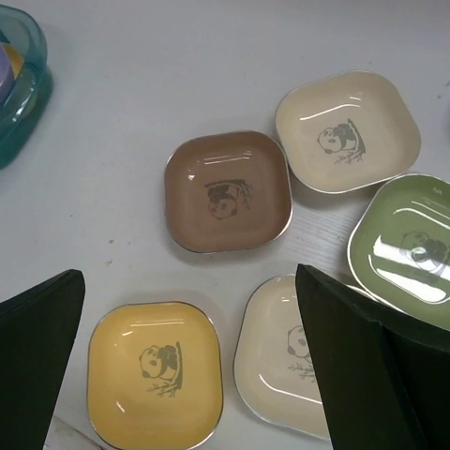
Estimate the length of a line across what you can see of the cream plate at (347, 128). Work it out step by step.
Real size ~ 13.9 cm
Edges: (331, 78), (365, 185)
Apparent size = sqrt((365 - 331)**2 + (185 - 78)**2) = 112 px
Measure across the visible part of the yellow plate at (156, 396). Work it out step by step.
Real size ~ 14.1 cm
Edges: (88, 376), (220, 376)
Apparent size = 220 - 88 = 132 px
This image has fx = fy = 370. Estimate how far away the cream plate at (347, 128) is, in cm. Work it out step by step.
Distance from the camera = focal length * real size / apparent size = 370 * 13.9 / 112 = 45.9 cm
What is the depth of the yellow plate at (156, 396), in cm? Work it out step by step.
Distance from the camera = focal length * real size / apparent size = 370 * 14.1 / 132 = 39.5 cm
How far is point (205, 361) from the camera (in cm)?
39.1
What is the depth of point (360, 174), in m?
0.43
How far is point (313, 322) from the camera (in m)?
0.13
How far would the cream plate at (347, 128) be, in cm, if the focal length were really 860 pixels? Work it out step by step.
Distance from the camera = focal length * real size / apparent size = 860 * 13.9 / 112 = 106.7 cm
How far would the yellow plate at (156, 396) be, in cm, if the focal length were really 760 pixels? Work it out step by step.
Distance from the camera = focal length * real size / apparent size = 760 * 14.1 / 132 = 81.2 cm
